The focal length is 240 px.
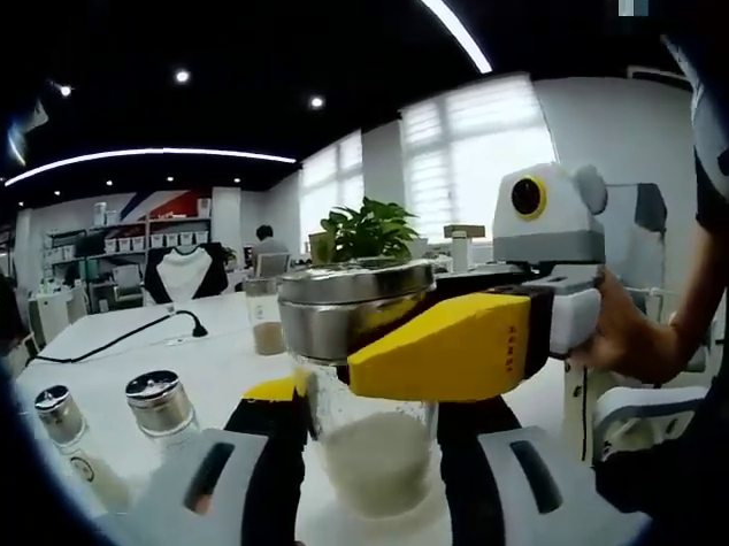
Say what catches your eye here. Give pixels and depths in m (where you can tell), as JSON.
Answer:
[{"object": "black cable", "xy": [124, 337]}, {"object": "white table", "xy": [228, 366], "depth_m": 0.307}, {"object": "plant", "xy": [366, 231], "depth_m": 0.873}, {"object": "glass seasoning bottle", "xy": [376, 463]}]

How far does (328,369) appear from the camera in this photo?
0.071m

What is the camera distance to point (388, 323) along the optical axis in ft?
0.224

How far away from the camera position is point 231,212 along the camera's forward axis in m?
4.553

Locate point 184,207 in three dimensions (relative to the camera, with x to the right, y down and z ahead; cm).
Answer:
(-376.1, -134.7, 386.6)

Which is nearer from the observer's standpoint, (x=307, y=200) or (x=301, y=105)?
(x=301, y=105)

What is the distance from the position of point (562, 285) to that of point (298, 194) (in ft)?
15.357

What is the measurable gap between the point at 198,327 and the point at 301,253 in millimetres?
4026

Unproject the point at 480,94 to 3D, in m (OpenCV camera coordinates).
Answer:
(1.201, -1.890, 1.817)

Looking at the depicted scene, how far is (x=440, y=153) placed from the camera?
7.512 ft

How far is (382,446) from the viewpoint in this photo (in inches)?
2.77

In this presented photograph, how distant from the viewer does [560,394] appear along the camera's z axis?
6.53 inches

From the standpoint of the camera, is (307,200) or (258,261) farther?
(307,200)

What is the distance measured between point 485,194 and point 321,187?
2660 mm

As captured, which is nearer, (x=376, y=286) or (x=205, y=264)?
(x=376, y=286)

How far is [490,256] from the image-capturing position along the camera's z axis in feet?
6.643

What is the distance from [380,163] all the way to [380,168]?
0.209 ft

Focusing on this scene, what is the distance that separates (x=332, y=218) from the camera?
937 millimetres
